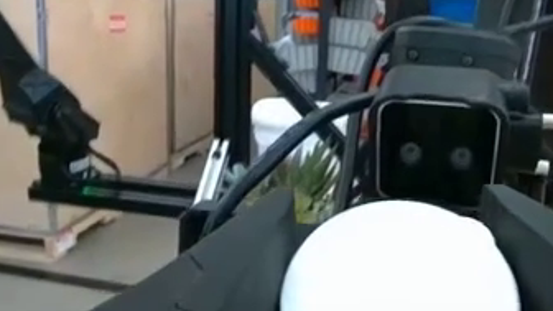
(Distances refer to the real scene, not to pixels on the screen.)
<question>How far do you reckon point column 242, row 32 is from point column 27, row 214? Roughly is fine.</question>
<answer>Around 195 centimetres.</answer>
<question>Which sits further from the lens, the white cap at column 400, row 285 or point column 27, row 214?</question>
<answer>Point column 27, row 214.</answer>
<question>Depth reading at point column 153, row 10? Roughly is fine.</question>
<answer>Around 278 centimetres.</answer>
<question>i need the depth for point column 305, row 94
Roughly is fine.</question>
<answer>Around 60 centimetres.</answer>
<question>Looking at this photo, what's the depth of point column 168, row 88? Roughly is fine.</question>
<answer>Around 302 centimetres.</answer>
